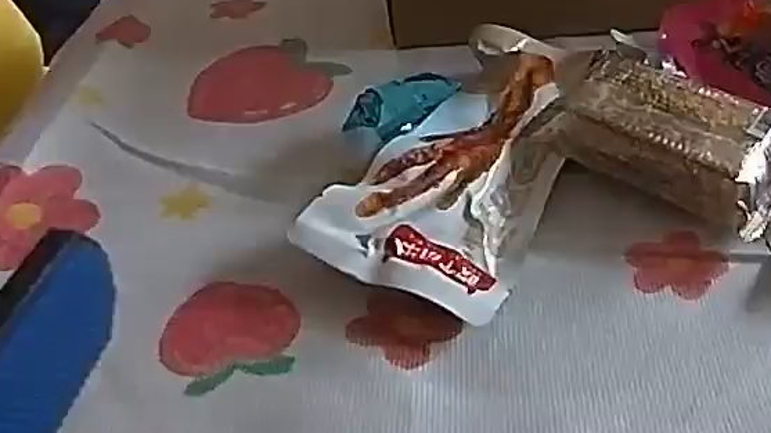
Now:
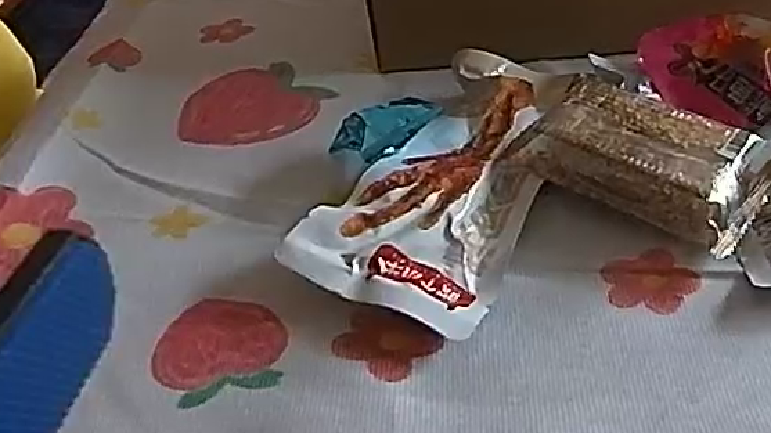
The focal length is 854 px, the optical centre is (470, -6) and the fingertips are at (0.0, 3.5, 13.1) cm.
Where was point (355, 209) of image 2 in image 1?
[370, 188]
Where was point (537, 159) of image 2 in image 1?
[558, 138]
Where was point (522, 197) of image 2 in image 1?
[543, 175]
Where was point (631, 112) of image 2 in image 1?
[656, 90]
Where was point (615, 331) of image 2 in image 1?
[640, 316]
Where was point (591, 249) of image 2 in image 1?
[615, 230]
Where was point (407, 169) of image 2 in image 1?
[425, 147]
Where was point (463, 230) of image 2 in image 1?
[483, 210]
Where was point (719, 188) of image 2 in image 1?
[748, 168]
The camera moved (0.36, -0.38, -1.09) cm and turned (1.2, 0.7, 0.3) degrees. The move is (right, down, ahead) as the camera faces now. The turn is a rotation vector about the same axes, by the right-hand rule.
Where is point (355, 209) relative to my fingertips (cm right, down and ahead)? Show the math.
Match in image 1: (370, 188)
Lens distortion: small
With the camera's turn undone = (370, 188) rotated by (-1.2, -0.7, -0.3) degrees = (360, 208)
Shift in x = 360 - 355 = 5 px, too small to triangulate
Estimated depth: about 31.0 cm
Right of the camera: about -4.3 cm
Down from the camera: about 8.0 cm
From the fingertips = (right, down, depth) - fingertips = (-4.3, 8.0, 31.0) - (0.0, 3.5, 13.1) = (-4.3, 4.5, 17.9) cm
Between the fingers? no
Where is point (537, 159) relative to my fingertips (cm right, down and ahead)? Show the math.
Match in image 1: (558, 138)
Lens distortion: small
With the camera's turn undone = (558, 138) rotated by (-1.2, -0.7, -0.3) degrees = (549, 156)
Shift in x = 549 - 537 = 12 px
Pixels from centre = 549 - 470 = 79 px
Depth = (focal length * move right - pixels from centre * move ahead) / shift = (854 * 0.36 - 79 * (-1.09)) / 12 = (307.44 - (-86.11)) / 12 = 393.55 / 12 = 32.8 cm
Right of the camera = (x - centre x) * depth / focal length = (537 - 470) * 32.8 / 854 = 2.6 cm
Down from the camera = (y - centre y) * depth / focal length = (159 - (-6)) * 32.8 / 854 = 6.3 cm
From the fingertips = (right, down, depth) - fingertips = (2.6, 6.3, 32.8) - (0.0, 3.5, 13.1) = (2.6, 2.8, 19.7) cm
Between the fingers? no
